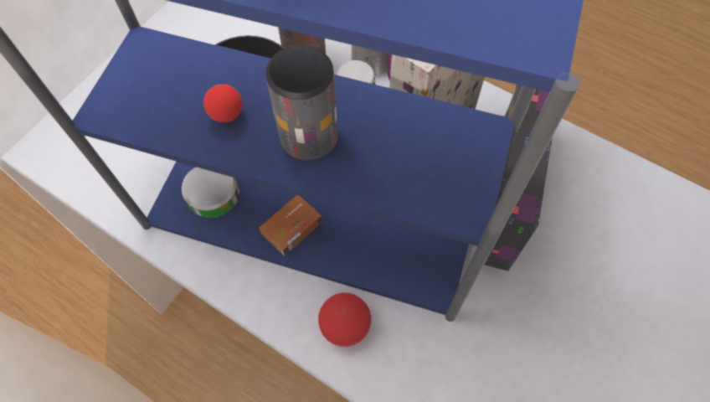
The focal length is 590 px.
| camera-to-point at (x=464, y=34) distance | 39.3 cm. |
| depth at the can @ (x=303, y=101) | 55.8 cm. |
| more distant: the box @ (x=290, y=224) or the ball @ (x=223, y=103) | The box. |
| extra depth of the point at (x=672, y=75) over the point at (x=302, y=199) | 130.6 cm. |
